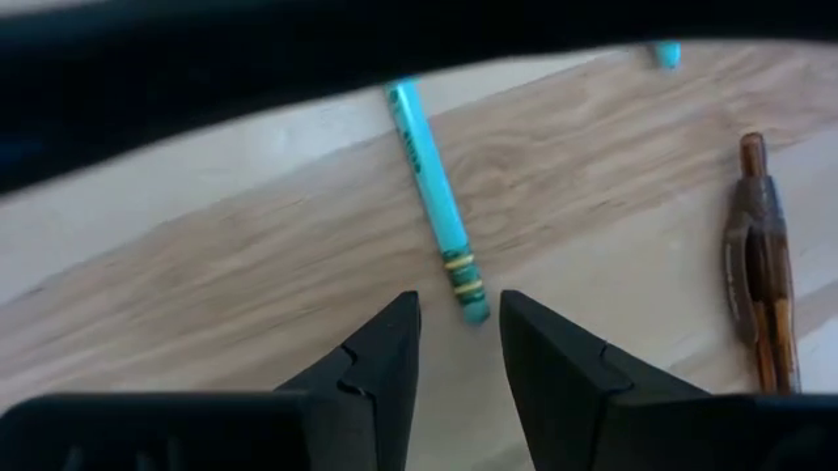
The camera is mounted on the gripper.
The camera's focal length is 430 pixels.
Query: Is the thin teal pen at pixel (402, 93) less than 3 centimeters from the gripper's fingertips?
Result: no
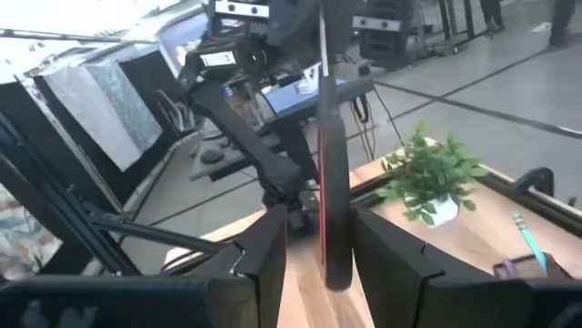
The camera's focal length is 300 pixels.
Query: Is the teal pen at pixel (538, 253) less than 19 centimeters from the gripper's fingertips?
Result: no
